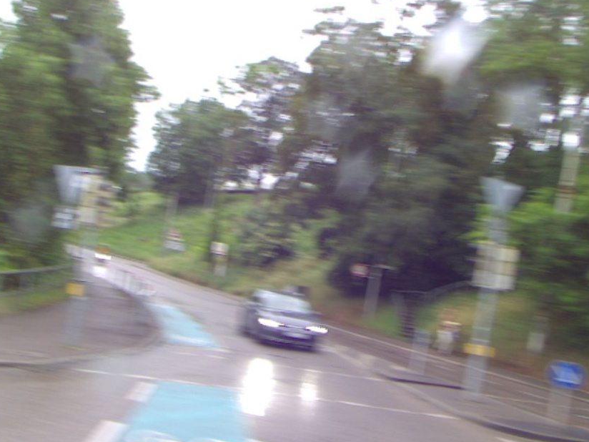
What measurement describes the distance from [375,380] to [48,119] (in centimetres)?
1024

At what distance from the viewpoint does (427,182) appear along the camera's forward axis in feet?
115

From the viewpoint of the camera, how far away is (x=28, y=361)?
10.9 metres

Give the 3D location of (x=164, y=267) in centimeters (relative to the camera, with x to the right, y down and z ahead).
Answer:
(-1192, 414, 6415)

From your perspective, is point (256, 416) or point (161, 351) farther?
point (161, 351)

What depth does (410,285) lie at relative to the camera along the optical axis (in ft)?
124

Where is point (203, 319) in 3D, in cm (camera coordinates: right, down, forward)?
(-317, 330, 2423)

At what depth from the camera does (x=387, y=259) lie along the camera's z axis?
35.2 meters

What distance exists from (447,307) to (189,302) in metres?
11.5

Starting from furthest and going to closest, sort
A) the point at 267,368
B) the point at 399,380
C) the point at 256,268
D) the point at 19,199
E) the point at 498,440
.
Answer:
the point at 256,268 → the point at 19,199 → the point at 399,380 → the point at 267,368 → the point at 498,440

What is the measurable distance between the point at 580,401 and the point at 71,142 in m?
16.8

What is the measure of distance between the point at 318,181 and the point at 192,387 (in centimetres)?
2889

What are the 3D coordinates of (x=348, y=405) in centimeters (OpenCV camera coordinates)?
(86, 284, 1106)

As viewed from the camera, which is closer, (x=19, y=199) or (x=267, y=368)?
(x=267, y=368)

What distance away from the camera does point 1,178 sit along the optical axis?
17.8 metres

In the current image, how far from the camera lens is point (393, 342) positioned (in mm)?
28734

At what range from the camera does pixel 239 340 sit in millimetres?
19112

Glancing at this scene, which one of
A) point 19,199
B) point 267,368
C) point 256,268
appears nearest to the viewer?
point 267,368

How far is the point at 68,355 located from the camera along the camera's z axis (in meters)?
12.1

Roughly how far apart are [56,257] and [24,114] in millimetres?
5398

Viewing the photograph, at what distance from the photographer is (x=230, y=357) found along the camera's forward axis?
49.5 ft

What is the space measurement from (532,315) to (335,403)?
62.9ft

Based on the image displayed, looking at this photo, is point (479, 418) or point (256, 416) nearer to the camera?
point (256, 416)
